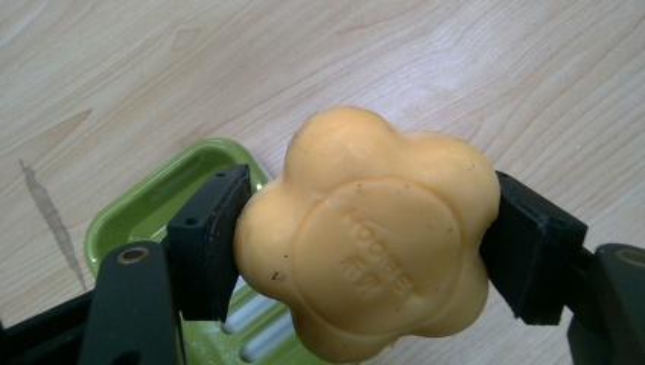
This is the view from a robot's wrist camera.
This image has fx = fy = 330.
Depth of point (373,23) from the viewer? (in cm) 20.0cm.
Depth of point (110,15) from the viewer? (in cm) 21.3cm.
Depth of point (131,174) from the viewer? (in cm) 19.9cm.
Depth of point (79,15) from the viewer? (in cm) 21.4cm.
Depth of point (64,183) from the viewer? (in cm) 20.1cm.
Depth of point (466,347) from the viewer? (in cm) 17.4cm.
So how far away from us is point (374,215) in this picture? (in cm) 6.5cm.
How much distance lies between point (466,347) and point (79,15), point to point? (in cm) 30.9cm.
